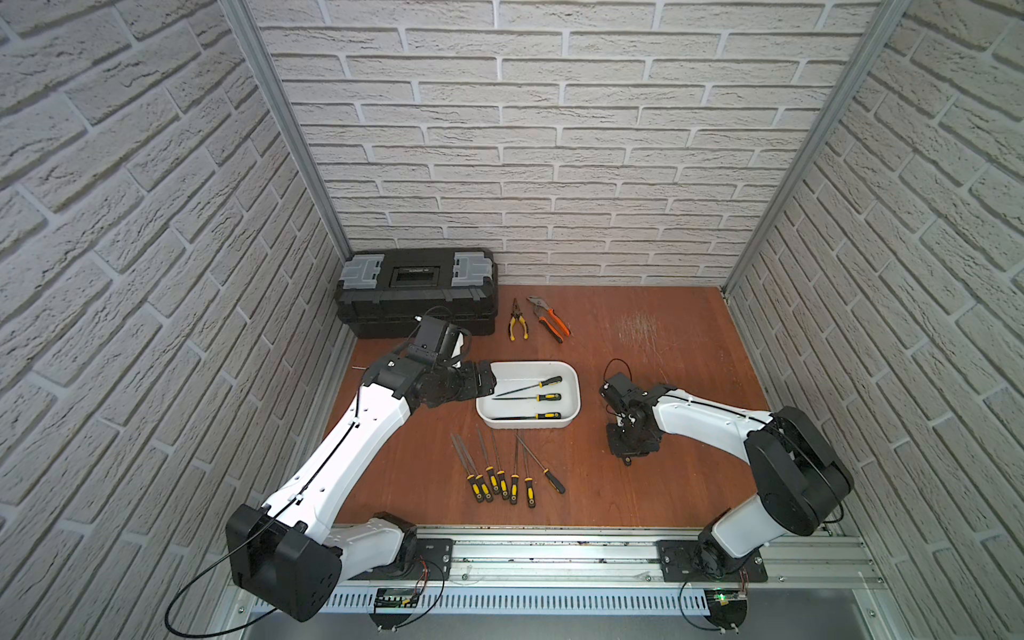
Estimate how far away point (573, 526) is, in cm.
80.8
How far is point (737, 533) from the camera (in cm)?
60.2
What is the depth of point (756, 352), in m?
1.14
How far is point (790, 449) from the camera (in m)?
0.52
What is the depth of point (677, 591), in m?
0.73
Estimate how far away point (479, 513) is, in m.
0.81
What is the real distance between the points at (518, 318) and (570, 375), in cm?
26.2
